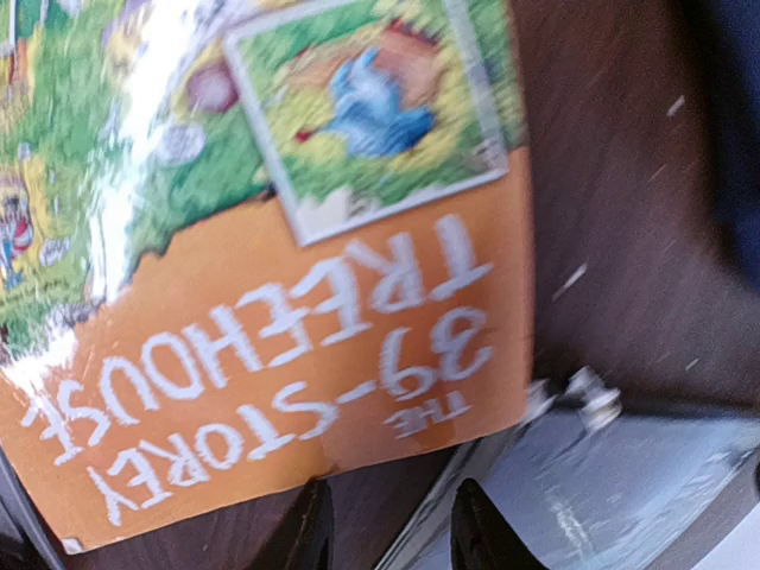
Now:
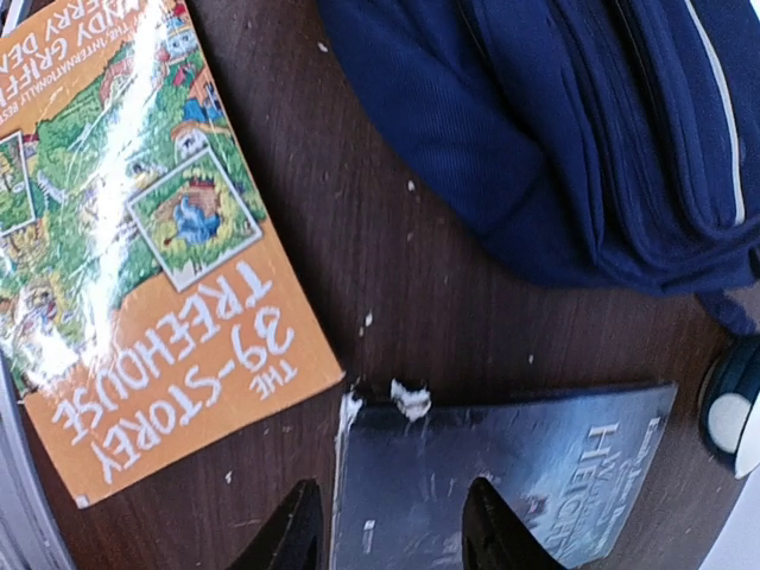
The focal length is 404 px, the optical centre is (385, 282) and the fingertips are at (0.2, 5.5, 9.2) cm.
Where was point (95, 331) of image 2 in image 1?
[106, 290]
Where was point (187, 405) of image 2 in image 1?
[266, 435]
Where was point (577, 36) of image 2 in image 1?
out of view
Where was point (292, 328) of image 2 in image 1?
[493, 347]
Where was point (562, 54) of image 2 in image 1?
out of view
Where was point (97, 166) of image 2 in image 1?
out of view
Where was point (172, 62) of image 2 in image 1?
out of view
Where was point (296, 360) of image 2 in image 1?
[476, 393]
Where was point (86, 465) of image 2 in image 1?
[78, 497]
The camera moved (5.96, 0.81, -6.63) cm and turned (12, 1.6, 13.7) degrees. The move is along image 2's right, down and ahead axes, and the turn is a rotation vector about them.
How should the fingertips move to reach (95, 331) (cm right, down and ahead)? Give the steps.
Match in image 1: (106, 290)
Lens distortion: significant, but it mostly cancels in the depth
Corrected for the turn = (106, 290) rotated by (-12, -1.6, -13.7) degrees = (97, 449)
Shift in y = 449 - 331 = 118 px
Pixels from centre = 449 - 282 = 167 px
Depth = (focal length · move down - pixels from centre · move ahead) / shift = (404 · 0.81 - 167 · (-6.63)) / 118 = (327.24 - (-1107.21)) / 118 = 1434.45 / 118 = 12.2 cm
Right of the camera ≈ -10.8 cm
Down from the camera ≈ 1.8 cm
From the fingertips = (right, down, depth) - fingertips = (-10.8, 1.8, 12.2) - (0.2, 5.5, 9.2) = (-11.0, -3.7, 3.0) cm
Between the fingers? no
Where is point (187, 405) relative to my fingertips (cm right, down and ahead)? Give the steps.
Match in image 1: (266, 435)
Lens distortion: significant, but it mostly cancels in the depth
Corrected for the turn = (266, 435) rotated by (-12, -1.6, -13.7) degrees = (294, 573)
Shift in y = 573 - 405 = 168 px
Pixels from centre = 573 - 282 = 291 px
Depth = (focal length · move down - pixels from centre · move ahead) / shift = (404 · 0.81 - 291 · (-6.63)) / 168 = (327.24 - (-1929.33)) / 168 = 2256.57 / 168 = 13.4 cm
Right of the camera ≈ -7.4 cm
Down from the camera ≈ 4.6 cm
From the fingertips = (right, down, depth) - fingertips = (-7.4, 4.6, 13.4) - (0.2, 5.5, 9.2) = (-7.6, -0.9, 4.2) cm
Between the fingers? no
